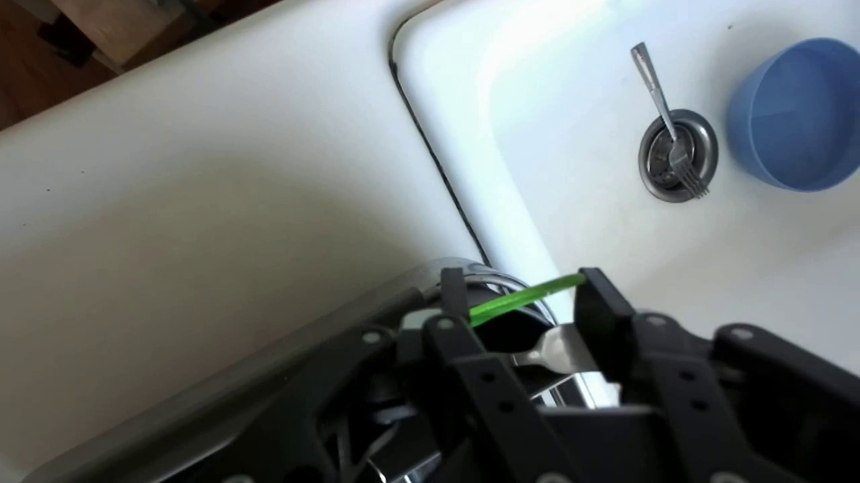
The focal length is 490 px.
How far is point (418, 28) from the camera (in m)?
0.325
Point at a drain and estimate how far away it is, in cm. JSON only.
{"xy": [697, 138], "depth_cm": 60.9}
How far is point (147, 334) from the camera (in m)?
0.324
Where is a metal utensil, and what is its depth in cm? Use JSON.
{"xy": [560, 353], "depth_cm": 20.7}
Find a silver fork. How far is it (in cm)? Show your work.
Position in the image: (679, 158)
Edge pixels: (632, 48), (698, 198)
Span in pixels = √((698 - 632)² + (198 - 48)²) = 164 px
Actual span ≈ 20.4 cm
Depth = focal length × actual span / span in pixels = 490 × 20.4 / 164 = 61.0 cm
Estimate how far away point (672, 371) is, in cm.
9.8
